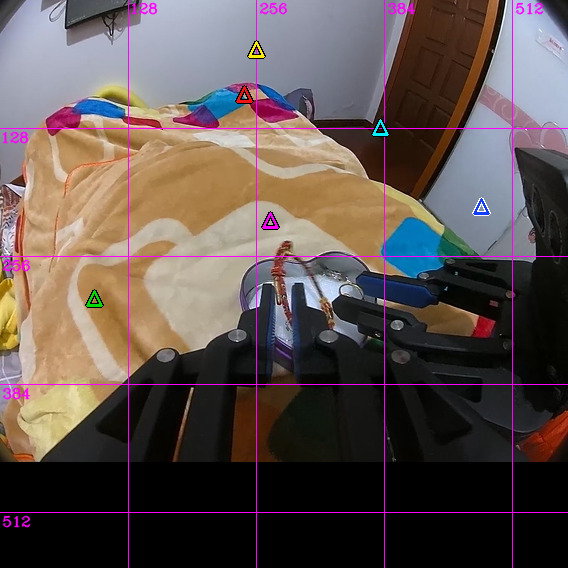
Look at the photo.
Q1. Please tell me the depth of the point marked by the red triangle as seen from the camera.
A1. 58.1 centimeters.

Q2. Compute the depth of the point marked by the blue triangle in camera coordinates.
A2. 81.3 centimeters.

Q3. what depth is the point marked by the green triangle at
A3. 13.9 centimeters.

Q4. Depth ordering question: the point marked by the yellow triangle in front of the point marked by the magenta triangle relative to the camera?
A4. Nope.

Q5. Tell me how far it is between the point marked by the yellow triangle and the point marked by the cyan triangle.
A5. 132.8 centimeters.

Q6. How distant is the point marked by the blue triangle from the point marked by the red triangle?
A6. 111.8 centimeters.

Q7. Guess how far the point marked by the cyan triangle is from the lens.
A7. 187.0 centimeters.

